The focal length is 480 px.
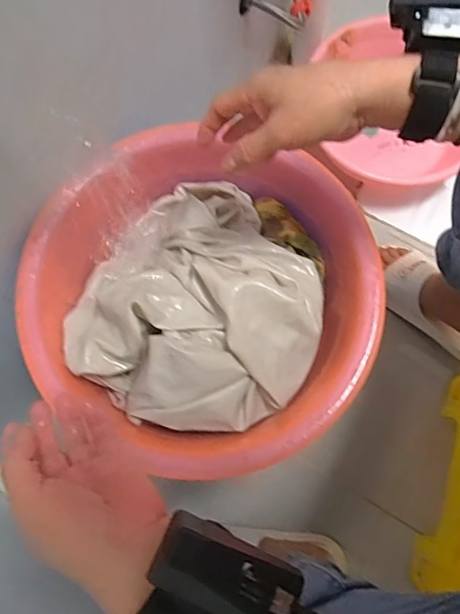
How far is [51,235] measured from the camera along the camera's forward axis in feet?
1.59

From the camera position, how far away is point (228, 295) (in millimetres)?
451

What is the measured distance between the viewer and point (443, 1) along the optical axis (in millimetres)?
284

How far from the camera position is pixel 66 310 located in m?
0.52

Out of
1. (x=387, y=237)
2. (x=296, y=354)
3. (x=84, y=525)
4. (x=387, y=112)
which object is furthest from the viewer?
(x=387, y=237)

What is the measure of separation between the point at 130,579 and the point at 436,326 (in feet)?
1.99

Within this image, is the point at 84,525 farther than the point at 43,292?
No

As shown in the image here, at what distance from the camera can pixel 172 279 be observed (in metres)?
0.49

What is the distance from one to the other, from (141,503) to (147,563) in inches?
1.32

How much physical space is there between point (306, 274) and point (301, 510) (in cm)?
39.6

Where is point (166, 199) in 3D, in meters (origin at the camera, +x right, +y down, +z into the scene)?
(-0.074, -0.125, 0.562)

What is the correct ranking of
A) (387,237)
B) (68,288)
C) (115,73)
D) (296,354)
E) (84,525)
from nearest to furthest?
(84,525)
(296,354)
(68,288)
(115,73)
(387,237)

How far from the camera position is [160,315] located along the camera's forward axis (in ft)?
1.50

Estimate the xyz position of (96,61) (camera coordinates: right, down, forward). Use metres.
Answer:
(-0.182, -0.335, 0.656)

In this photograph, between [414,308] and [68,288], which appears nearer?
[68,288]

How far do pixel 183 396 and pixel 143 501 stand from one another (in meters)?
0.18

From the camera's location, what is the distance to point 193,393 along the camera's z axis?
45.2cm

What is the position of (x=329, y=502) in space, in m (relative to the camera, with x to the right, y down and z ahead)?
(0.147, 0.287, 0.708)

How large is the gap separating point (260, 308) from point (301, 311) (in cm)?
3.9

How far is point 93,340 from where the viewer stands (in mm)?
459

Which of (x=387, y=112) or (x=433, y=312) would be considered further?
(x=433, y=312)

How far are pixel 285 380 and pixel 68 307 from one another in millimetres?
243

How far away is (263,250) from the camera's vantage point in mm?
497
